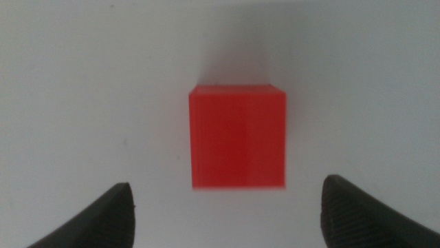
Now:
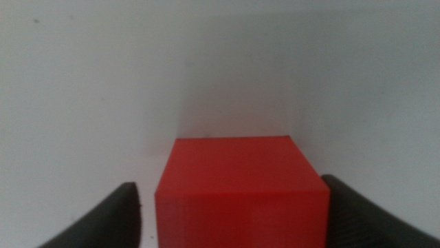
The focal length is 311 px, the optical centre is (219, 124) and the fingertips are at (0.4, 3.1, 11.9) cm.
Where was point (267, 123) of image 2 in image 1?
[255, 75]
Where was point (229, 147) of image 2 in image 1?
[230, 88]
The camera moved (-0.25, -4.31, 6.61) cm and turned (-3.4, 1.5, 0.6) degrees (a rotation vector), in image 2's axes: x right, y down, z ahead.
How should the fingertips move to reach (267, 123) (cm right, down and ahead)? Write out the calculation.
Match in image 1: (255, 75)
Lens distortion: small
Corrected for the turn = (255, 75) rotated by (3.4, -1.5, -0.6) degrees = (247, 56)
Disparity in y = 56 - 123 = -67 px
Pixels from centre = 56 - 124 = -68 px
Depth = (focal length * move down - pixels from centre * move ahead) / disparity = (311 * (-4.31) - (-68) * 6.61) / (-67) = (-1340.41 - (-449.48)) / (-67) = -890.93 / (-67) = 13.3 cm
Right of the camera = (x - centre x) * depth / focal length = (267 - 219) * 13.3 / 311 = 2.1 cm
Down from the camera = (y - centre y) * depth / focal length = (123 - 124) * 13.3 / 311 = 0.0 cm
Offset = (right, down, depth) - fingertips = (2.1, 0.0, 13.3) - (0.4, 3.1, 11.9) = (1.7, -3.1, 1.4) cm
Between the fingers? no
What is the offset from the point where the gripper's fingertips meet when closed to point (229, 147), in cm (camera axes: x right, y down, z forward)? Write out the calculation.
Match in image 1: (230, 88)
Lens distortion: small
Corrected for the turn = (230, 88) rotated by (3.4, -1.5, -0.6) degrees = (221, 69)
Disparity in y = 69 - 147 = -78 px
Pixels from centre = 69 - 124 = -55 px
Depth = (focal length * move down - pixels from centre * move ahead) / disparity = (311 * (-4.31) - (-55) * 6.61) / (-78) = (-1340.41 - (-363.55)) / (-78) = -976.86 / (-78) = 12.5 cm
Right of the camera = (x - centre x) * depth / focal length = (229 - 219) * 12.5 / 311 = 0.4 cm
Down from the camera = (y - centre y) * depth / focal length = (147 - 124) * 12.5 / 311 = 0.9 cm
Offset = (right, down, depth) - fingertips = (0.4, 0.9, 12.5) - (0.4, 3.1, 11.9) = (0.0, -2.2, 0.6) cm
Between the fingers? no
